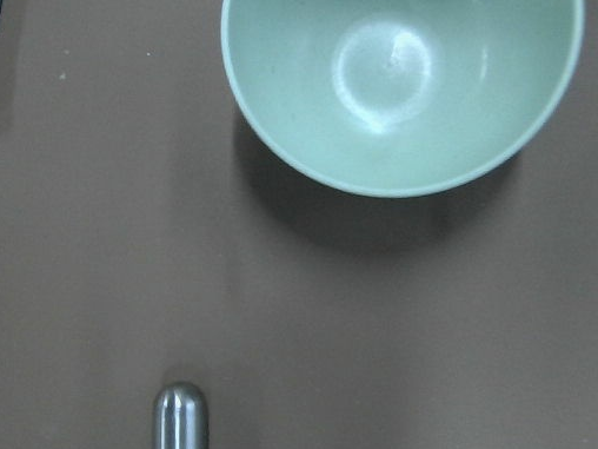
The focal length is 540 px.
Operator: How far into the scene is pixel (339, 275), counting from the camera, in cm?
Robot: It's about 26.4 centimetres away.
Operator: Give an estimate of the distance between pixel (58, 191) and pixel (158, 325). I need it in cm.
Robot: About 8.8 centimetres apart.
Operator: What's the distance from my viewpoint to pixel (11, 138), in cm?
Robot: Depth: 28.8 centimetres.
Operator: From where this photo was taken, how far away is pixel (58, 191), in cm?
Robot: It's about 28.3 centimetres away.
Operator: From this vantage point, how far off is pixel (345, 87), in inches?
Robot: Around 10.4 inches.
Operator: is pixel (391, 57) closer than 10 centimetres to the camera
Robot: no
